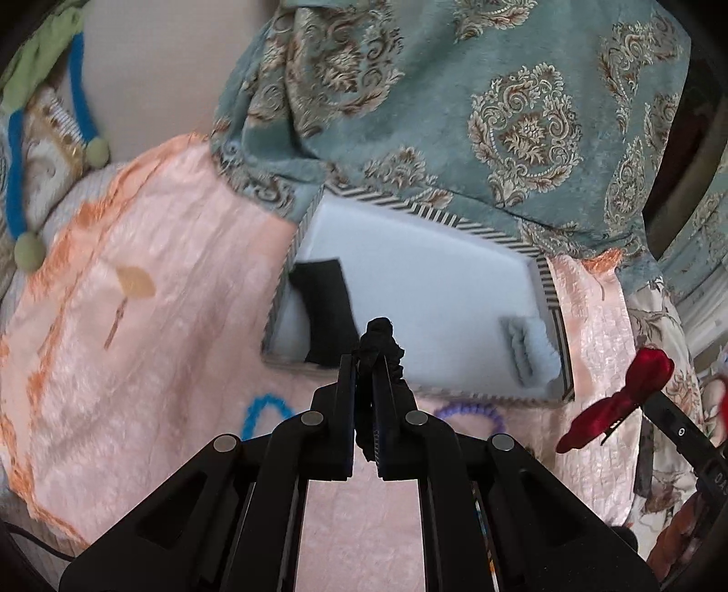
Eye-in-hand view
For the black scrunchie @ [380, 339] versus the striped-rim white tray @ [428, 214], closer to the camera is the black scrunchie.
For the pale blue clip @ [530, 353] versus the teal patterned blanket @ [455, 114], closer to the camera is the pale blue clip.
Point [495, 96] appears at a camera distance of 29.6 cm.
The z-distance from the camera to point [138, 256] is 25.7 cm.
